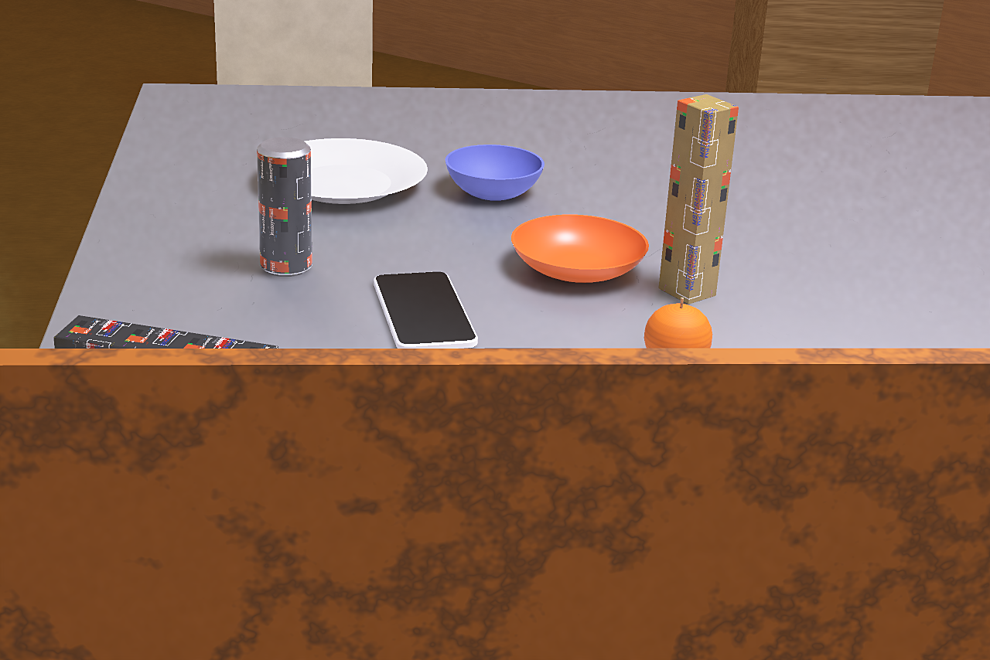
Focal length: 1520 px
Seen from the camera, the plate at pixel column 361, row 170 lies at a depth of 1.8 m.
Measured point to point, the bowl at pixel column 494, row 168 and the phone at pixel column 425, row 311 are 0.4 m apart.
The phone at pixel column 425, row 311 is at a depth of 1.5 m.
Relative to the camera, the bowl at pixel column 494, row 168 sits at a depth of 1.8 m.
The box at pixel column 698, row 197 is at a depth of 1.5 m.
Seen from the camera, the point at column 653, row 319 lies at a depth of 1.4 m.
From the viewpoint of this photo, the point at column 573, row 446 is 0.9 m away.
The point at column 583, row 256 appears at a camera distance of 1.6 m.
